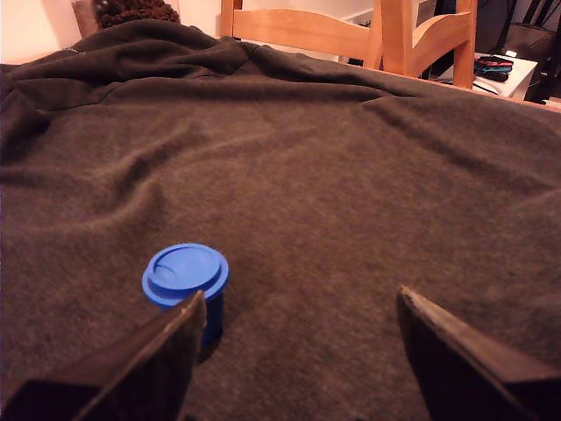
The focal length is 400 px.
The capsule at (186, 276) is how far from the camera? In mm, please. 164 millimeters
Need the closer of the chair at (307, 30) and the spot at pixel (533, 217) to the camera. The spot at pixel (533, 217)
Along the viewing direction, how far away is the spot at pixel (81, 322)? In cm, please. 19.5 centimeters
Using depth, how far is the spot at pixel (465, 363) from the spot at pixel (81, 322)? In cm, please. 17.6 centimeters
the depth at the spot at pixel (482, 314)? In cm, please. 19.7 centimeters
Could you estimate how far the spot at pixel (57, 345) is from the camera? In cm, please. 18.5 centimeters
